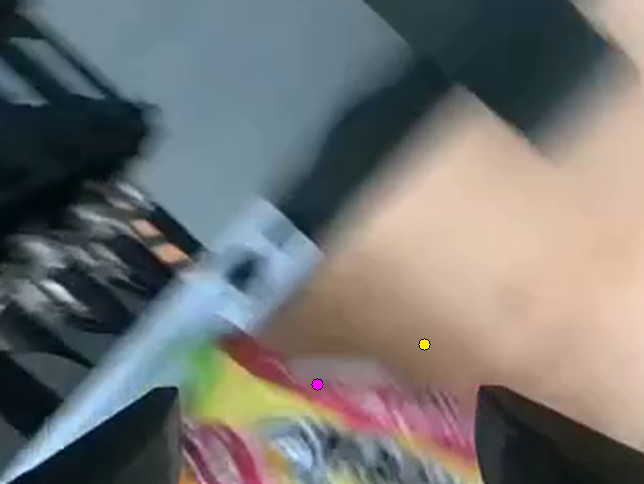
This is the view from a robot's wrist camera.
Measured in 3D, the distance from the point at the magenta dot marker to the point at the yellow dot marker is 4.3 cm.
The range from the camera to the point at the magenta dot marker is 14.1 cm.
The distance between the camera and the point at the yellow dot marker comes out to 17.4 cm.
